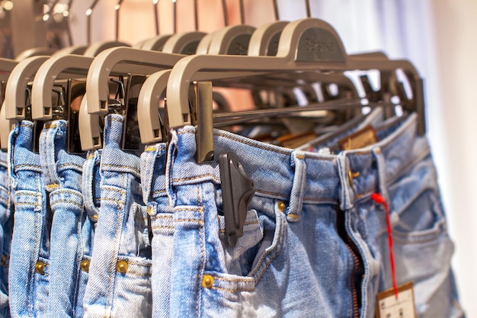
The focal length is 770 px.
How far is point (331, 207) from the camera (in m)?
0.850
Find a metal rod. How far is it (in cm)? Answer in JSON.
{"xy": [305, 107], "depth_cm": 87.1}
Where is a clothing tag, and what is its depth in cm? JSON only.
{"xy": [359, 139], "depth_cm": 95.3}
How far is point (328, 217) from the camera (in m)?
0.844
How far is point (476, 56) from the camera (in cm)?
124.6
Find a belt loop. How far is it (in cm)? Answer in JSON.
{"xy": [170, 166], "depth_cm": 70.1}
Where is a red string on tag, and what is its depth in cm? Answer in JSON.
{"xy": [388, 222], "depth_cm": 90.8}
